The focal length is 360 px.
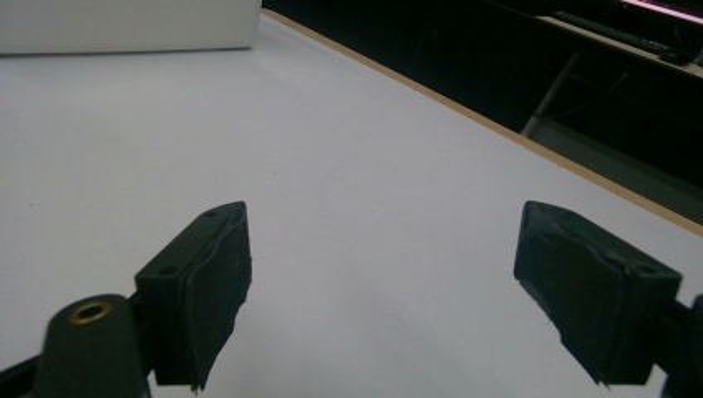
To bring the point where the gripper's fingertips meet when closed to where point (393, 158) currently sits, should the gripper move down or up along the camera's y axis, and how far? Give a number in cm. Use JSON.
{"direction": "up", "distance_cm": 4.2}

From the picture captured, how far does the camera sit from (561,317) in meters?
0.082

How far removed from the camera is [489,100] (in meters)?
1.749

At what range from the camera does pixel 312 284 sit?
188 millimetres

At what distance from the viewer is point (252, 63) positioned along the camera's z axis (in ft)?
1.338

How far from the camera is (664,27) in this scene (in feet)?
4.051

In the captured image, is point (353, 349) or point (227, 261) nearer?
point (227, 261)

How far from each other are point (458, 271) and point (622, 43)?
4.401 feet

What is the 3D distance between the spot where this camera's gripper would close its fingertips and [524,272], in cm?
4.3

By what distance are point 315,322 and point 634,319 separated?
0.429 ft

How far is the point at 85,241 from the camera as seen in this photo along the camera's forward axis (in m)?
0.173

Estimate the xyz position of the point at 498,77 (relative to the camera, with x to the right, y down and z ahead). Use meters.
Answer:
(0.688, -0.567, 1.674)

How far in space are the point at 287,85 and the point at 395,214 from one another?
20.9 cm

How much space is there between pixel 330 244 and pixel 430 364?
0.084m

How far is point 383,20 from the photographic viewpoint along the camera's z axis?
148.9 centimetres

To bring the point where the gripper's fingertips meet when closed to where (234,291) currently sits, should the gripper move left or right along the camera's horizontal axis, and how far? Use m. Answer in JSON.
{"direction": "left", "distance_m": 0.036}

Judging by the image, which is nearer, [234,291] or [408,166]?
[234,291]

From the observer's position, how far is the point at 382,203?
26.0 cm

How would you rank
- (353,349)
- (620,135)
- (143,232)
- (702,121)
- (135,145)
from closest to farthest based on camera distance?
1. (353,349)
2. (143,232)
3. (135,145)
4. (702,121)
5. (620,135)

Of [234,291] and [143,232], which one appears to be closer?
[234,291]

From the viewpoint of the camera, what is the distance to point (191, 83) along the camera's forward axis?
0.330m

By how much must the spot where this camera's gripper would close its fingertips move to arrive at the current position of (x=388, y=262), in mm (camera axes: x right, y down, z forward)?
(14, 32, 103)

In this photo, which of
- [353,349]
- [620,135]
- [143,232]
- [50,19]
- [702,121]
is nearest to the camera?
[353,349]

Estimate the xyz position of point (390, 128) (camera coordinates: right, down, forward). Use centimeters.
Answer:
(4.0, -7.1, 36.5)

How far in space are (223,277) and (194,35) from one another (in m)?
0.376

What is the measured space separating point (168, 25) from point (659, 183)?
1.728 meters

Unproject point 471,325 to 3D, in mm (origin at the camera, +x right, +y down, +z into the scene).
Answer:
(65, 68, 193)
